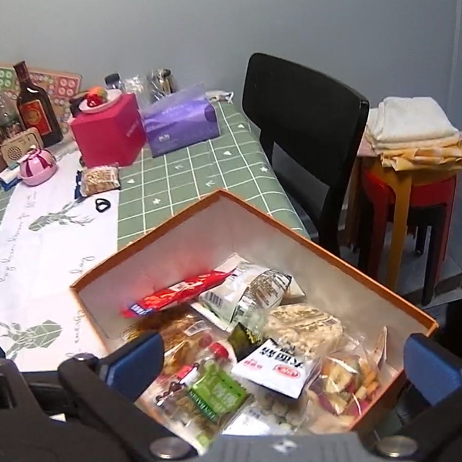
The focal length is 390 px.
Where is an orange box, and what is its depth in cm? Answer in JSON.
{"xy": [127, 258], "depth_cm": 40.2}
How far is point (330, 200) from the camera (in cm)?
74.3
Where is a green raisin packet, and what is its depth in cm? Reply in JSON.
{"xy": [214, 392], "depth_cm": 35.3}
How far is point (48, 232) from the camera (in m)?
0.616
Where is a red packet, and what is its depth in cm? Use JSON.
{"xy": [181, 295], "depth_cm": 42.4}
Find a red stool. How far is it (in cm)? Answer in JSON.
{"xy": [415, 201], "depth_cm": 100.9}
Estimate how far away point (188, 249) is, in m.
0.465
